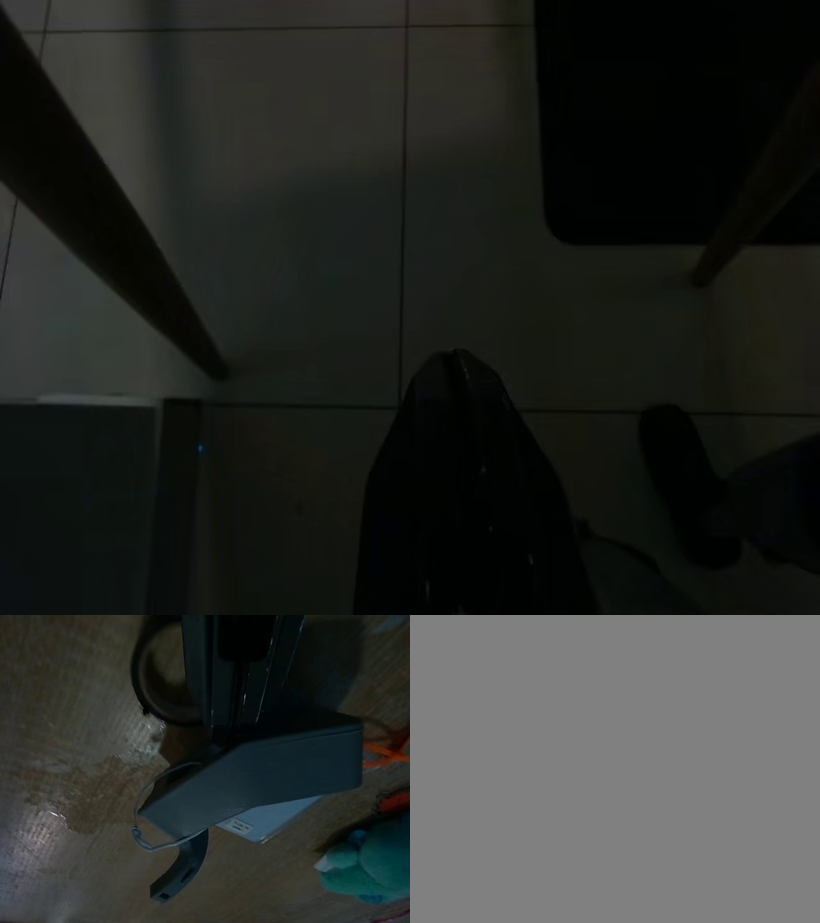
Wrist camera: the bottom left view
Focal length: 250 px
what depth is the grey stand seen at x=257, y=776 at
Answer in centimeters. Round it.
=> Its depth is about 11 centimeters.
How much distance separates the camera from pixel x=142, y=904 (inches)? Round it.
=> That's 11 inches.
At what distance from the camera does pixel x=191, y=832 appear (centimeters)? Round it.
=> Somewhere near 13 centimeters.
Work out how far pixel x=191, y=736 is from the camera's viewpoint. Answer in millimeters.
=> It's about 139 millimeters away.
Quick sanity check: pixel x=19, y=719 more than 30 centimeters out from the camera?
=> No.
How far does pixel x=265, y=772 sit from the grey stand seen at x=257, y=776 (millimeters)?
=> They're about 4 millimeters apart.
